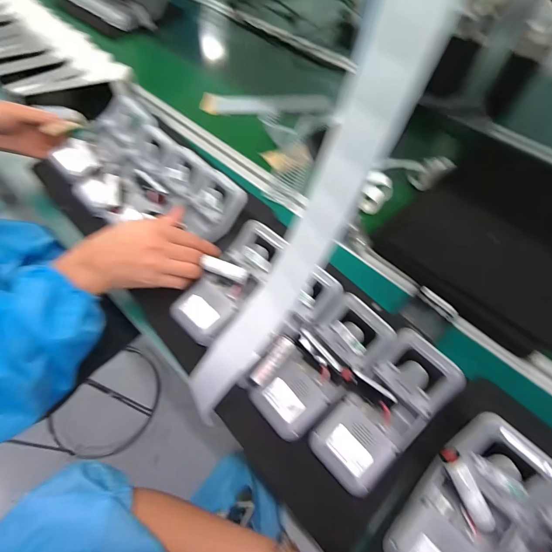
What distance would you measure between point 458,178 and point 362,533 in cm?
67.1

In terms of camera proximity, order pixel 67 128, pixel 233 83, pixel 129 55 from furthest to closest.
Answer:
1. pixel 233 83
2. pixel 129 55
3. pixel 67 128

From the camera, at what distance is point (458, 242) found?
694 millimetres

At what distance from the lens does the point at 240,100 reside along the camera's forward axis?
694 millimetres

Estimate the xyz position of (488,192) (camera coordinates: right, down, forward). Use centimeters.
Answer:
(42.2, -16.5, 63.6)

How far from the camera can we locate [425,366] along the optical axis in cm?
34.9

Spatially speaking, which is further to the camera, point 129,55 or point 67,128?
point 129,55

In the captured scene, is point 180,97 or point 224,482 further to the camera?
point 180,97

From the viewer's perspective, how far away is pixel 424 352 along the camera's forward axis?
352 mm

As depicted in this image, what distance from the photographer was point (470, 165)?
66.5 centimetres

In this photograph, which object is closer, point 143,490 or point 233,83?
point 143,490

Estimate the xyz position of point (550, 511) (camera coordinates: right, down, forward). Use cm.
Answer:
(25.2, 21.7, 29.5)

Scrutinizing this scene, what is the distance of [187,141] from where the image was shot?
2.022 feet

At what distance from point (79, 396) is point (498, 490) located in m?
1.148

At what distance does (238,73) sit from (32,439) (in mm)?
1282

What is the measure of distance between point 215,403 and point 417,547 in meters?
0.232

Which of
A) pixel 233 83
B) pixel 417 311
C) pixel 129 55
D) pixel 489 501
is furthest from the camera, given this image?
pixel 233 83

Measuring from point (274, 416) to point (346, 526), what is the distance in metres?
0.121

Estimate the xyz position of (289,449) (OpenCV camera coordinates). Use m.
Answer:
(0.014, 0.189, 0.348)

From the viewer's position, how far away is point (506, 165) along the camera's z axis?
0.601m

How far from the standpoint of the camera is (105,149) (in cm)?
53.5

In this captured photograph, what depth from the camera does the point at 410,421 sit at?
348mm

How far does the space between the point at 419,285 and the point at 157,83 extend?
3.227 feet
